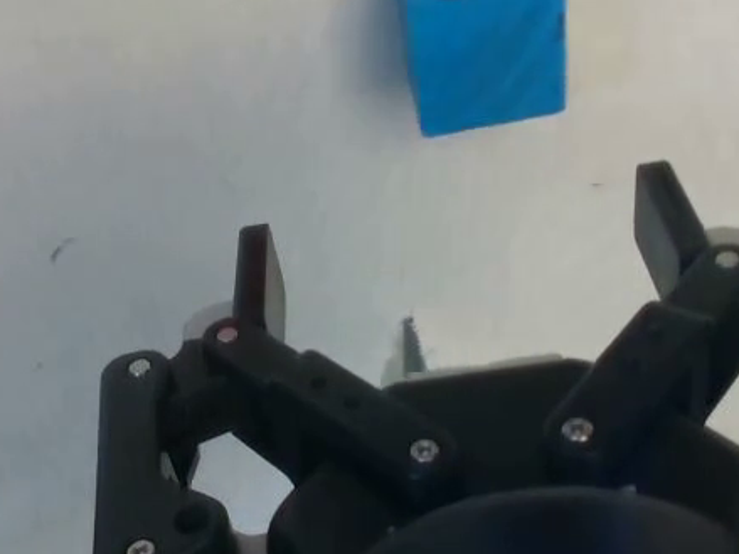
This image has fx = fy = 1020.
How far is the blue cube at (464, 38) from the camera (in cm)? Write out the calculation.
True size ≈ 5.1 cm
Edge pixels: (406, 38), (566, 38)
Size in the image = 566 − 406 = 160 px
Distance from the camera = focal length × true size ÷ size in the image = 1020 × 5.1 ÷ 160 = 32.5 cm
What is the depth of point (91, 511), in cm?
54.9
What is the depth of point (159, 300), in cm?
45.5
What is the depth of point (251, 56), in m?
0.38
